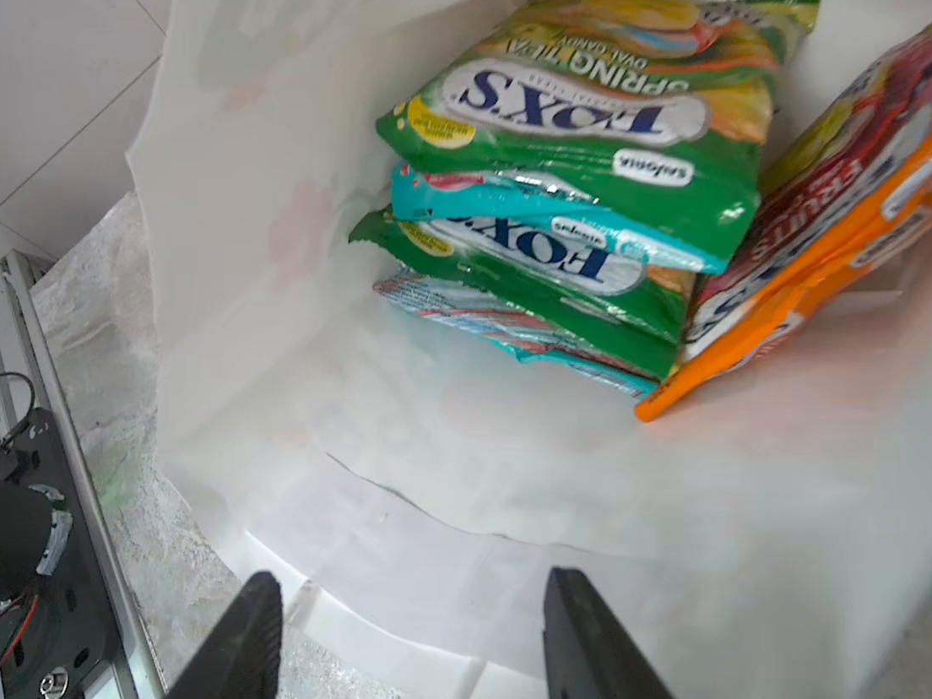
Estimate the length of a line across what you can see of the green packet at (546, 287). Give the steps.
Actual size: about 13.3 cm
Edge pixels: (352, 230), (681, 328)
Size in pixels = sqrt((681 - 352)^2 + (328 - 230)^2) = 343 px
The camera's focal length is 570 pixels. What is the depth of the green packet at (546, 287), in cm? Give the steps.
Distance from the camera = focal length * actual size / size in pixels = 570 * 13.3 / 343 = 22.1 cm
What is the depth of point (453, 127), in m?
0.214
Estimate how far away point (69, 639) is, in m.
0.333
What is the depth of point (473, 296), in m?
0.242
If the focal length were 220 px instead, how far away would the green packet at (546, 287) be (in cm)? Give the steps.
Distance from the camera = focal length * actual size / size in pixels = 220 * 13.3 / 343 = 8.5 cm
